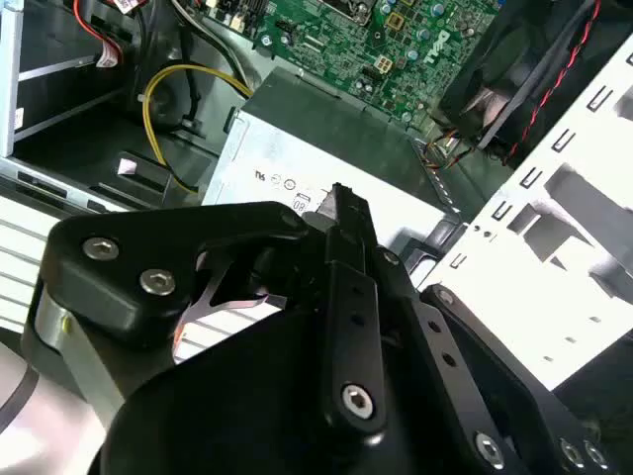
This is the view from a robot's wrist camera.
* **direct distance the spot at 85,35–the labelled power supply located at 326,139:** 205 mm
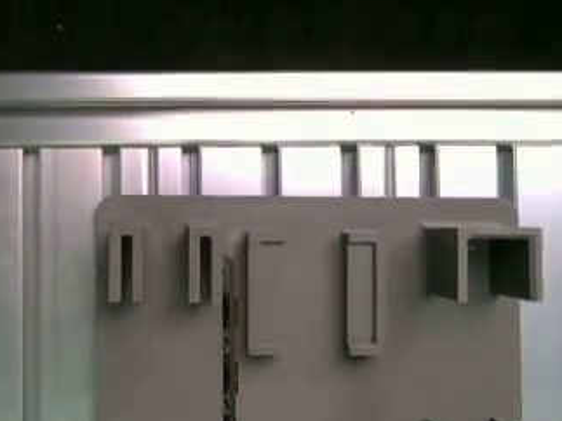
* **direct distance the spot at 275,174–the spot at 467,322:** 118 mm
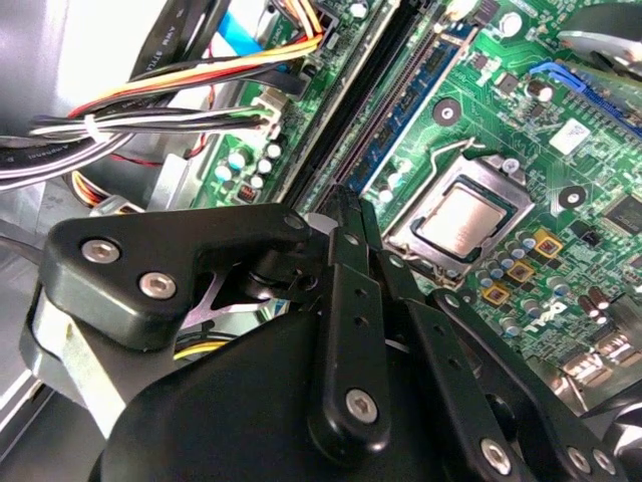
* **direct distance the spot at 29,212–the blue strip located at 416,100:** 169 mm
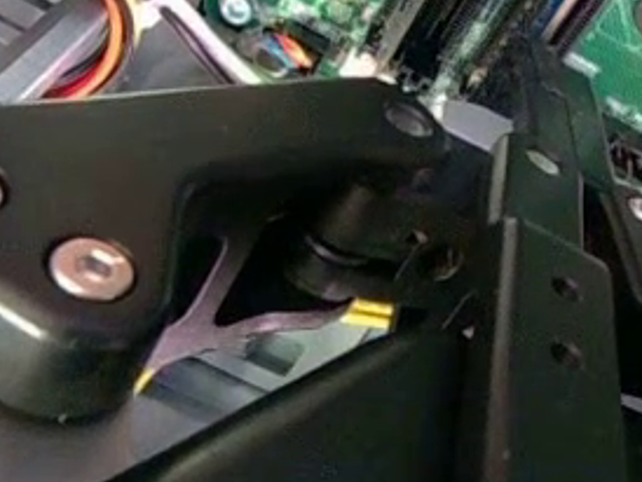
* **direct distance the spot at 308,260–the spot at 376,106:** 21 mm
